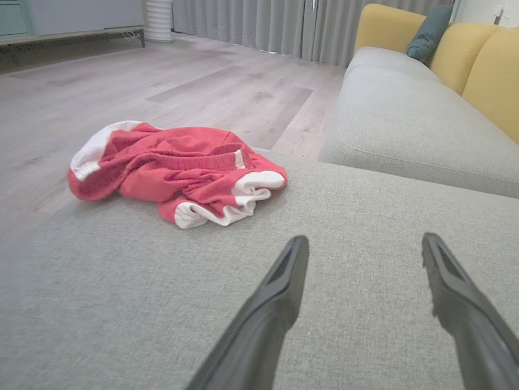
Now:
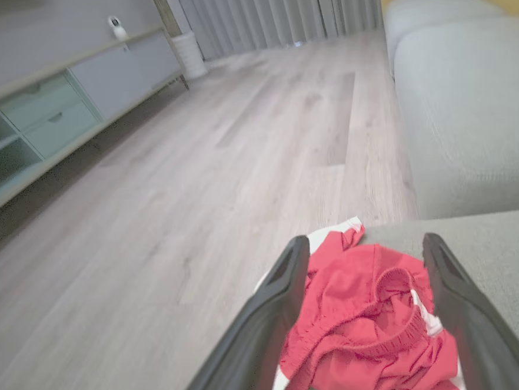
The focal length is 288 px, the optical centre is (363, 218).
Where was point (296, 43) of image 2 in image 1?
[270, 51]
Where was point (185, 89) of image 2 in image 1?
[140, 46]
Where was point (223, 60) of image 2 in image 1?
[193, 37]
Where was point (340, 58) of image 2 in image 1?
[305, 76]
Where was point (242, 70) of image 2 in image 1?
[207, 51]
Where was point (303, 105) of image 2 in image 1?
[252, 97]
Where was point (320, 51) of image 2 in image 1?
[289, 65]
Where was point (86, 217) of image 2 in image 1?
out of view
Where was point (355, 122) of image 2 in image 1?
[295, 124]
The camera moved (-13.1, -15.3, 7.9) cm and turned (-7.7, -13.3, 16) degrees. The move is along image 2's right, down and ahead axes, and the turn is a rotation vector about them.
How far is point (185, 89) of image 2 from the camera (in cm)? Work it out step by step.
Match in image 1: (140, 46)
Lens distortion: too large to triangulate
Estimated depth ≈ 260.2 cm
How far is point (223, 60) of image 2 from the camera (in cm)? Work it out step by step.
Match in image 1: (193, 37)
Lens distortion: too large to triangulate
Estimated depth ≈ 326.7 cm
